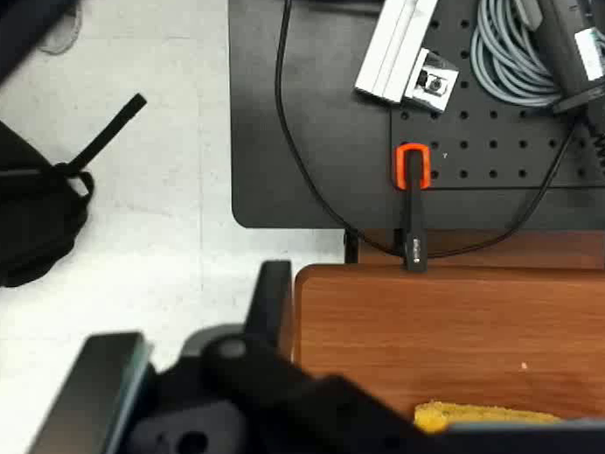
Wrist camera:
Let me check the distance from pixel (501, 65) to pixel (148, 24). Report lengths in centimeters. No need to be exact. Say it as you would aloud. Ninety-seven centimetres.
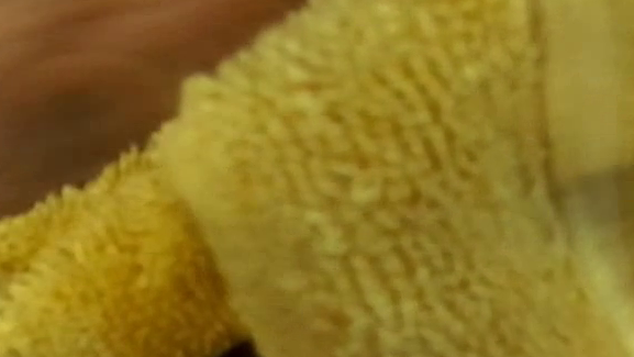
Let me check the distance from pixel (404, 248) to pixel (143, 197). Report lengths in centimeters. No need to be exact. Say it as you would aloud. Four centimetres.
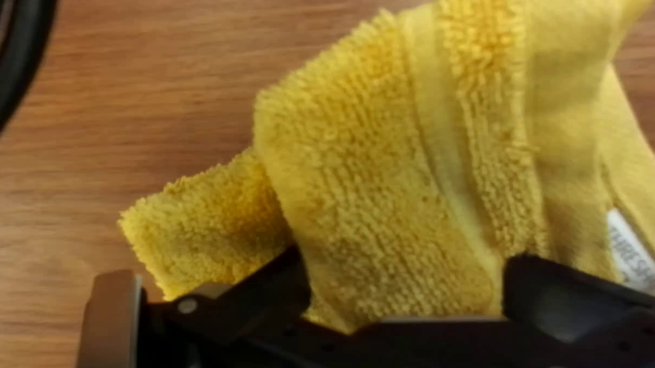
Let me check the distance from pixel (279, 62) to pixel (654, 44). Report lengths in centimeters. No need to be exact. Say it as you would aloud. Twelve centimetres.
